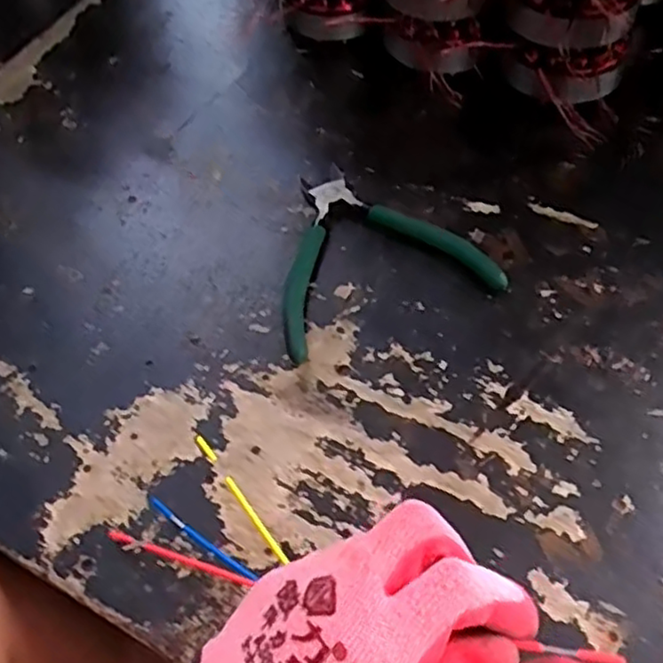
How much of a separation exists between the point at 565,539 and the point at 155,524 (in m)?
0.20

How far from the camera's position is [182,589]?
0.32 meters

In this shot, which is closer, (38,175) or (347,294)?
(347,294)

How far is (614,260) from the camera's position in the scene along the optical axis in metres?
0.41

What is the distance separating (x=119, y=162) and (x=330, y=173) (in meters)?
0.15

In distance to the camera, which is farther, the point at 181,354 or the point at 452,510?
the point at 181,354

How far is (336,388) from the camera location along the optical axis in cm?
37.7

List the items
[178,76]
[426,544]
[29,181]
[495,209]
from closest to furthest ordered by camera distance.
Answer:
[426,544], [495,209], [29,181], [178,76]

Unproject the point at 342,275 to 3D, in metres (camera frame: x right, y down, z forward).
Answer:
(0.007, -0.035, 0.422)

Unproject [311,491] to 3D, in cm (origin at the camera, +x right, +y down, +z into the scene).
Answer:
(-1.0, 8.1, 34.4)

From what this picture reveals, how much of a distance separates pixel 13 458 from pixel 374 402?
196 millimetres

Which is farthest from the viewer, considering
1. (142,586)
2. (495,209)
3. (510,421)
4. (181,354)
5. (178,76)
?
(178,76)

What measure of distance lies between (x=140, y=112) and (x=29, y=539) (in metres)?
0.33

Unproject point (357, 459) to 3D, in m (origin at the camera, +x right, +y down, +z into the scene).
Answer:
(0.014, 0.066, 0.353)

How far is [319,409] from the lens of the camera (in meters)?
0.37

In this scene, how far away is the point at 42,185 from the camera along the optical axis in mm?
491

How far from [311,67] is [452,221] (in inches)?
7.60

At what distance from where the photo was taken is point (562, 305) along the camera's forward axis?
398 millimetres

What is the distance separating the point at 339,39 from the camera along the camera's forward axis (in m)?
0.55

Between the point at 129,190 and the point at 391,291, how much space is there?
200 mm

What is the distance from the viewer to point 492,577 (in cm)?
22.8

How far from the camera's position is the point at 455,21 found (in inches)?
19.10

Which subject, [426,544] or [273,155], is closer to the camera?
[426,544]
